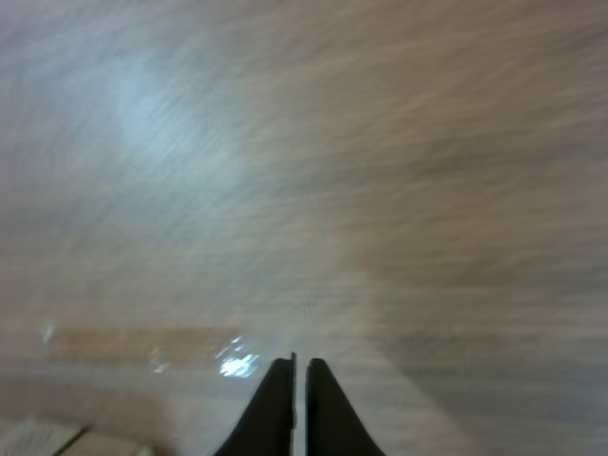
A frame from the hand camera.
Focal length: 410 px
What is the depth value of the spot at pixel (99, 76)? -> 12.8 centimeters
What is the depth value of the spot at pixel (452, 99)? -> 10.1 centimeters
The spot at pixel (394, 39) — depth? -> 10.1 centimeters
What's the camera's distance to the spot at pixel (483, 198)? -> 10.4 centimeters
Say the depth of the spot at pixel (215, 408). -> 14.4 centimeters
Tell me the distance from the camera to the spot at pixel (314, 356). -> 12.8 centimeters
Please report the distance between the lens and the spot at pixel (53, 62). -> 13.1 centimeters
